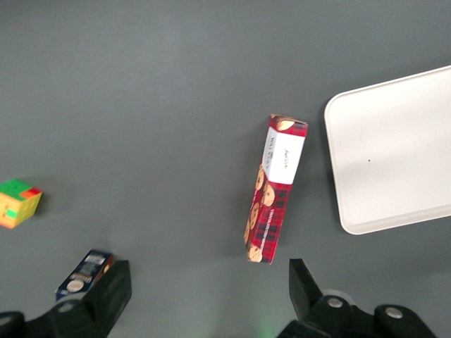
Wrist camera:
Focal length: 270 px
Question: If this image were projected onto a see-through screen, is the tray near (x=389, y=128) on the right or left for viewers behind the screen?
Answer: Left.

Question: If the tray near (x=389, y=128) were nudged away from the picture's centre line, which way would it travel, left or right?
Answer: Right.

